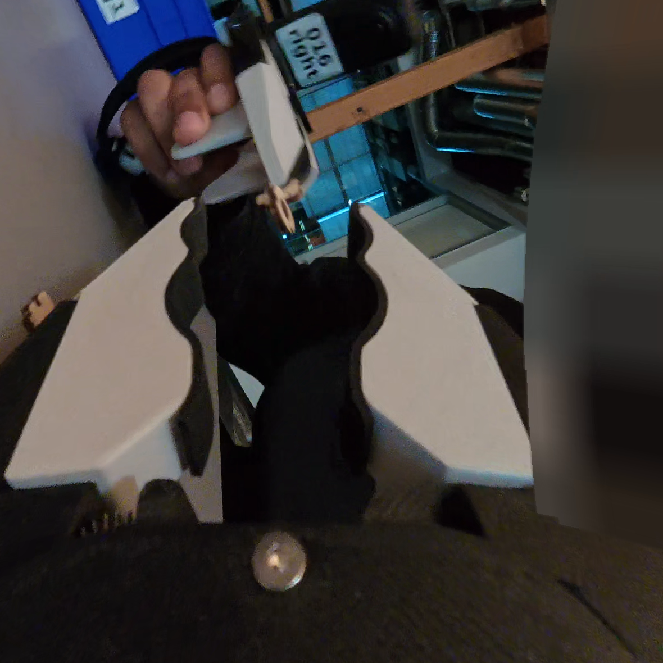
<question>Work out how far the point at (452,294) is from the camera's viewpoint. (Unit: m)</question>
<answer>It's about 0.099 m away.</answer>
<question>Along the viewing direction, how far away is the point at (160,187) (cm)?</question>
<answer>Somewhere near 28.4 cm.</answer>
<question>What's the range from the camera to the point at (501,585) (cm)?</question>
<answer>5.6 cm, roughly.</answer>
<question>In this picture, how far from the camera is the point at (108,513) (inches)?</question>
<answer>Approximately 2.6 in.</answer>
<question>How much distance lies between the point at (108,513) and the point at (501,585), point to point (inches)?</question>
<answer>I get 2.0 in.</answer>
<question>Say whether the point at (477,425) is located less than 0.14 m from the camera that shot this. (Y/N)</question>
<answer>Y</answer>
